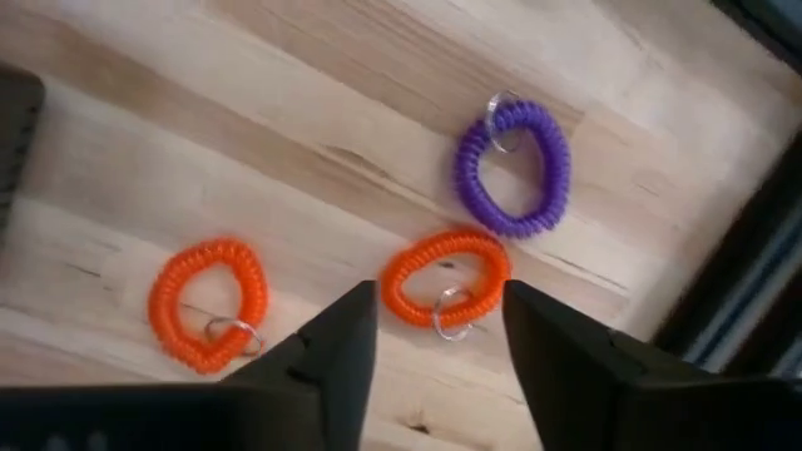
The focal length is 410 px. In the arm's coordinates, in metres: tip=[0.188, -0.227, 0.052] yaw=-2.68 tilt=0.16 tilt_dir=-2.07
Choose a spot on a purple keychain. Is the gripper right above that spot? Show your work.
Purple keychain: at (513, 169)
Where the gripper would land: (410, 229)
Offset right in the image ≈ 0.043 m
Offset up in the image ≈ 0.024 m
Image right, in the arm's axes = (cos(yaw), sin(yaw)) = (cos(-2.68), sin(-2.68)) = (-0.895, -0.445)
Image up, in the arm's axes = (-sin(yaw), cos(yaw)) = (0.445, -0.895)
Move = offset right * image right + offset up * image up = 0.043 * (-0.895, -0.445) + 0.024 * (0.445, -0.895) = (-0.028, -0.041) m
New position = tip + move = (0.188, -0.227) + (-0.028, -0.041) = (0.160, -0.268) m
Length of the move = sqrt((-0.028)^2 + (-0.041)^2) = 0.050 m
Lined up (within 0.02 m)? 0.050 >= 0.02, so no
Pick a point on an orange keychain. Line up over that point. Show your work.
Orange keychain: at (446, 278)
Where the gripper would land: (410, 229)
Offset right in the image ≈ 0.016 m
Offset up in the image ≈ -0.024 m
Image right, in the arm's axes = (cos(yaw), sin(yaw)) = (cos(-2.68), sin(-2.68)) = (-0.895, -0.445)
Image up, in the arm's axes = (-sin(yaw), cos(yaw)) = (0.445, -0.895)
Move = offset right * image right + offset up * image up = 0.016 * (-0.895, -0.445) + (-0.024) * (0.445, -0.895) = (-0.025, 0.014) m
New position = tip + move = (0.188, -0.227) + (-0.025, 0.014) = (0.163, -0.213) m
Length of the move = sqrt((-0.025)^2 + 0.014^2) = 0.029 m
Lined up already (within 0.02 m)? 0.029 >= 0.02, so no
